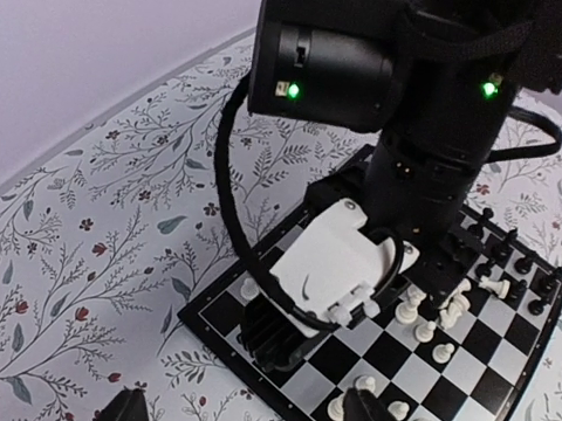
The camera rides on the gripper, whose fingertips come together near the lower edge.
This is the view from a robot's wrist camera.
Input: What is the two-direction offset between the gripper axis and the board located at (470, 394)? No need to be exact.
Output: 18 cm to the right; 16 cm down
Input: Left or right: which way must the jaws travel to line up with the white pawn located at (425, 330)?
Output: Right
Input: what's the forward distance to the board from the fingertips along the gripper's axis
No need to be exact.
Output: Approx. 11 cm
Input: Moving forward 40 cm along where it's aimed, does the hand stay short of the white pawn located at (425, 330)?
Output: No
